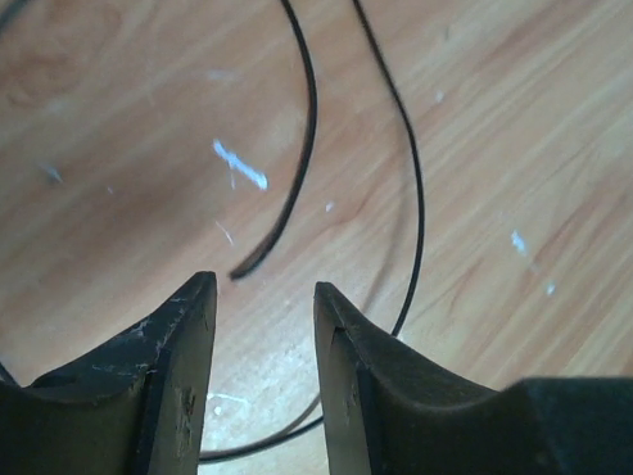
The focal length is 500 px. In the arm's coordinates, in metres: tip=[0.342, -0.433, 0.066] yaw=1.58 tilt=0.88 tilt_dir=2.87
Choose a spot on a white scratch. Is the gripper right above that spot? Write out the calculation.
White scratch: pixel (229, 157)
Where the gripper would land: (227, 268)
Error right in the image ≈ -0.001 m
Error up in the image ≈ 0.042 m
Image right, in the arm's axes = (cos(yaw), sin(yaw)) = (cos(1.58), sin(1.58)) = (-0.009, 1.000)
Image up, in the arm's axes = (-sin(yaw), cos(yaw)) = (-1.000, -0.009)
Move = error right × image right + error up × image up = -0.001 × (-0.009, 1.000) + 0.042 × (-1.000, -0.009) = (-0.042, -0.001) m
New position = tip + move = (0.342, -0.433) + (-0.042, -0.001) = (0.300, -0.434) m
Length of the move = √((-0.042)² + (-0.001)²) = 0.042 m
Lined up (within 0.02 m)? 0.042 ≥ 0.02, so no
